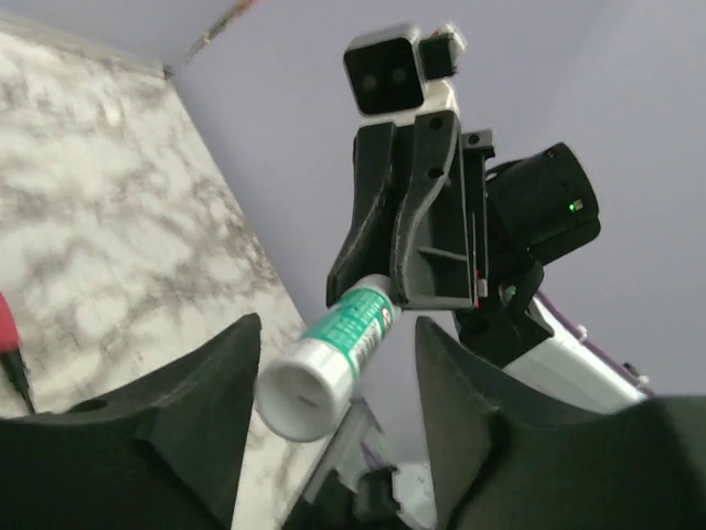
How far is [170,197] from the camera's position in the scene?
25.87 inches

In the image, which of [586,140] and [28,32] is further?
[586,140]

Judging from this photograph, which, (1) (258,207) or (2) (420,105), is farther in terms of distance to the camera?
(1) (258,207)

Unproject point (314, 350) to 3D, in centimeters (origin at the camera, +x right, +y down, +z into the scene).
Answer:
(-0.9, 1.8, 9.8)

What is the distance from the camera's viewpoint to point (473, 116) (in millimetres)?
715

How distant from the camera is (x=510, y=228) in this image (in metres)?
0.299

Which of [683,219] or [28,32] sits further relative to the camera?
[683,219]

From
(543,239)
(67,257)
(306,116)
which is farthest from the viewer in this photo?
(306,116)

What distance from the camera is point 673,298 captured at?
0.685m

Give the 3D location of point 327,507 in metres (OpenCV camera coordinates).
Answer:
(-0.042, 0.335, 0.607)

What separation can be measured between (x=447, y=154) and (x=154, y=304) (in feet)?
1.488

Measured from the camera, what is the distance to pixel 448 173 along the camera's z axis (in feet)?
0.716

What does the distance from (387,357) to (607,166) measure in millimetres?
505

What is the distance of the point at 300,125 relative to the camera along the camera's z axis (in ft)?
2.622

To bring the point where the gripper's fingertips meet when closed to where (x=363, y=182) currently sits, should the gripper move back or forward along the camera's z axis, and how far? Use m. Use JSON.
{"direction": "forward", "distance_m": 0.065}

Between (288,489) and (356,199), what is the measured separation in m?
0.523

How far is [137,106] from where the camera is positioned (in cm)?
68.7

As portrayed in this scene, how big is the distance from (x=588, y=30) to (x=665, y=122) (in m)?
0.180

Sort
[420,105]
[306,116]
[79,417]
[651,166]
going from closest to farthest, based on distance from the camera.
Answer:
[79,417] < [420,105] < [651,166] < [306,116]

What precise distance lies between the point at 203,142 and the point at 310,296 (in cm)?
35.6

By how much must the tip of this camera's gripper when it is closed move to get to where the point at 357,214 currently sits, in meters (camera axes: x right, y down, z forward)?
(0.007, -0.044, 0.046)

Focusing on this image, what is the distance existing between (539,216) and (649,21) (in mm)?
552

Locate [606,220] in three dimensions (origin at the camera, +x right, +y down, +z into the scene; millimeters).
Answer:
(401, -80, 690)

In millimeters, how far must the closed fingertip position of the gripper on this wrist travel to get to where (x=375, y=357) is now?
728

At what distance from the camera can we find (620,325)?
0.715 m

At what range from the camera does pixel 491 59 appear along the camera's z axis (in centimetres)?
69.0

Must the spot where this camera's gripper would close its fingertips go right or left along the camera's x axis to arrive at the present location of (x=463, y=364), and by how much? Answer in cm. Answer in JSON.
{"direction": "right", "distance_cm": 3.1}
